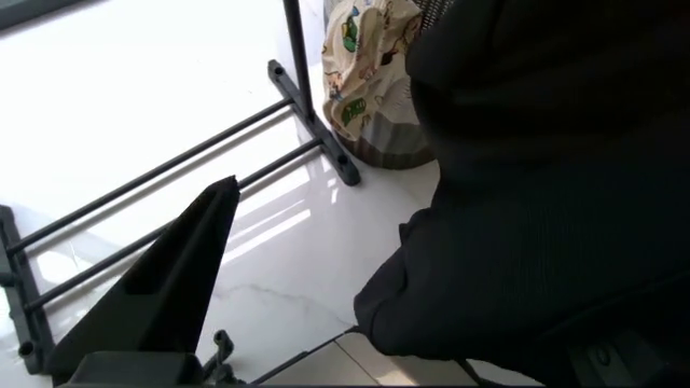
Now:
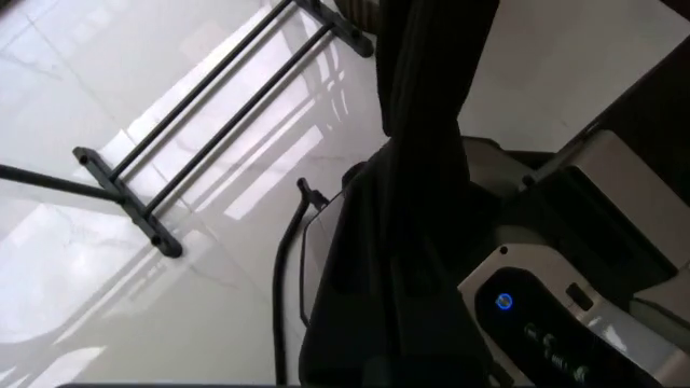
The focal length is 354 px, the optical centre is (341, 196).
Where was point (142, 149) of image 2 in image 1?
[66, 223]
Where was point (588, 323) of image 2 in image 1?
out of view
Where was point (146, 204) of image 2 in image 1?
[41, 292]
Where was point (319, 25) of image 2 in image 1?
[309, 137]
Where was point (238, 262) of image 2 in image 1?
out of view
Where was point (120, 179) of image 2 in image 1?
[24, 252]
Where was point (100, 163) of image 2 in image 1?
[9, 227]
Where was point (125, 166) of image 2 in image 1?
[35, 240]
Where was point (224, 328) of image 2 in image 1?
out of view
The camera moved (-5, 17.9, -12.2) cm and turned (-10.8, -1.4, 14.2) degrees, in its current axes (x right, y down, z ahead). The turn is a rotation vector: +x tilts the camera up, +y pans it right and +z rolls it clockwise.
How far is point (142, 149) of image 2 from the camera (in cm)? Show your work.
Match in image 1: (66, 223)
Lens distortion: small
Without the rotation = (66, 223) rotated by (10.8, 1.4, -14.2) degrees = (90, 221)
Parallax in y = 221 - 149 = 72 px
Pixels from centre = 221 - 196 = 25 px
Depth = (focal length * move down - pixels from centre * move ahead) / parallax = (354 * 17.9 - 25 * (-12.2)) / 72 = (6336.6 - (-305)) / 72 = 6641.6 / 72 = 92.2 cm
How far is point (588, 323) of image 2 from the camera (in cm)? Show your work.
Match in image 1: out of view, so can't triangulate
Estimated depth ~ 31.7 cm
